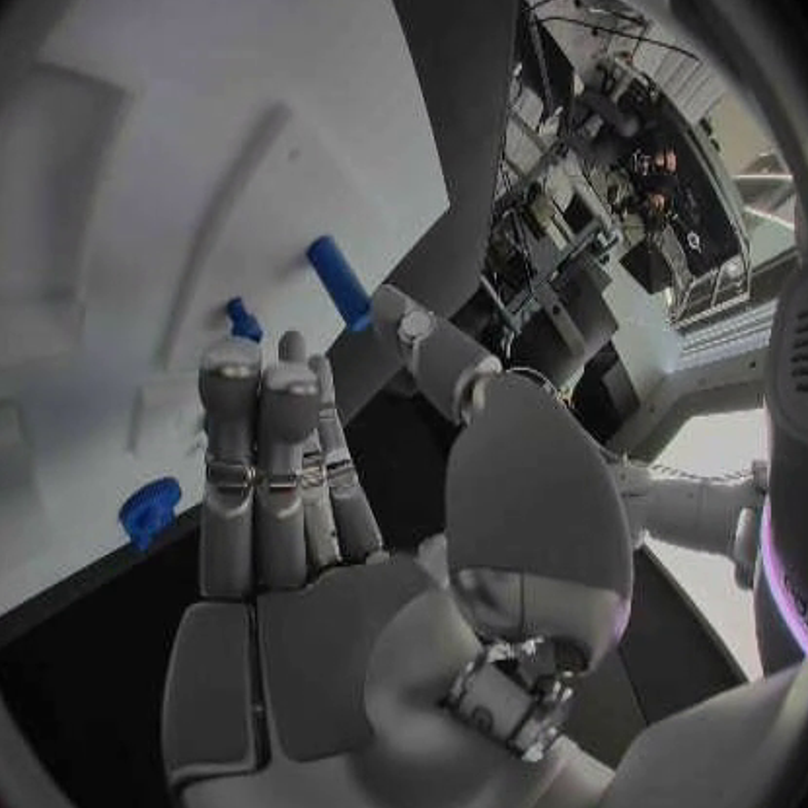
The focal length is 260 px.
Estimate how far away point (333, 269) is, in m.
0.118
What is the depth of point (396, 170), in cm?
12.3
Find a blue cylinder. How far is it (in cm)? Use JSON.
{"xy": [343, 287], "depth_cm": 11.7}
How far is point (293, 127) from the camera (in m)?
0.069
